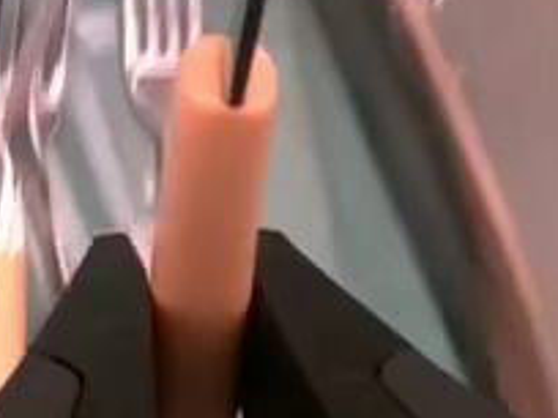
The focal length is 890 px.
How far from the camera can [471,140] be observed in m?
0.302

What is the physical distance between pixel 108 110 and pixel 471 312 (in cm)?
12.9

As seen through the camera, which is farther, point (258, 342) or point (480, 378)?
point (480, 378)

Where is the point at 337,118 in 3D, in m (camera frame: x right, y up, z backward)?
(0.017, 0.029, -0.292)

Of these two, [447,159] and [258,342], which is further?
[447,159]

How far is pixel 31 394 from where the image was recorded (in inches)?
2.59

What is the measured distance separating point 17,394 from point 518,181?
0.267m

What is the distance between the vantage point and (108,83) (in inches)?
10.42

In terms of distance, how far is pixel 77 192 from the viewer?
0.256 metres

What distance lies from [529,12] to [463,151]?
0.251ft

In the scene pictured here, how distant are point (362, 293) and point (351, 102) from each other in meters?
0.061

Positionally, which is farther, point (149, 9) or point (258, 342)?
point (149, 9)

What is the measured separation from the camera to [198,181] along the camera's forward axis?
8.7 cm

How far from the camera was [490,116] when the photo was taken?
0.313 metres

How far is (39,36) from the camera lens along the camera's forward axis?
26.1 centimetres

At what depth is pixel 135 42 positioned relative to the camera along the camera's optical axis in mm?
270

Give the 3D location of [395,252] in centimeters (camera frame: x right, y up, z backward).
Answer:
(3.4, -1.3, -29.1)

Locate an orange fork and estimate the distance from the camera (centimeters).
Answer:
(206, 247), 8.9 centimeters
